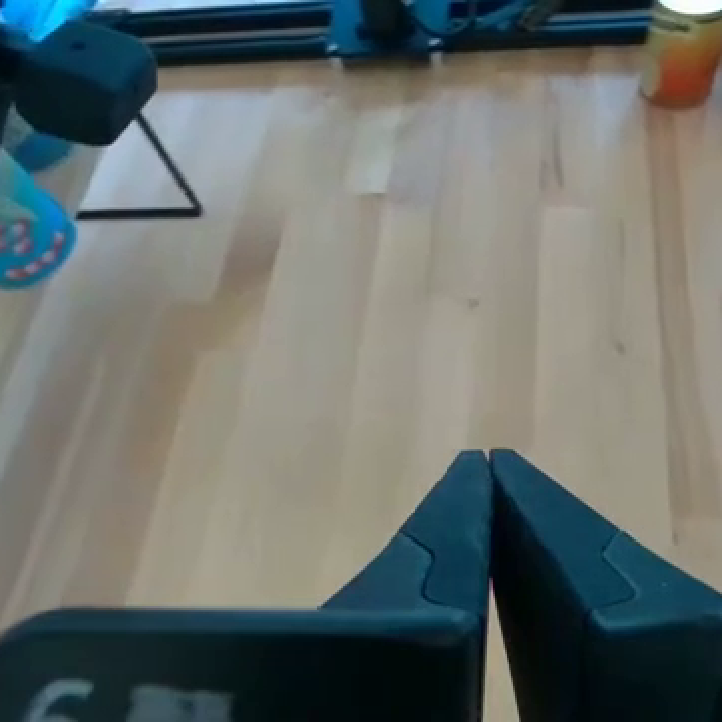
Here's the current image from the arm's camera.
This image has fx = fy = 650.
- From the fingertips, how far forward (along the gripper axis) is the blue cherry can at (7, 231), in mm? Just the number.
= 315
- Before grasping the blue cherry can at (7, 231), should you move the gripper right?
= No.
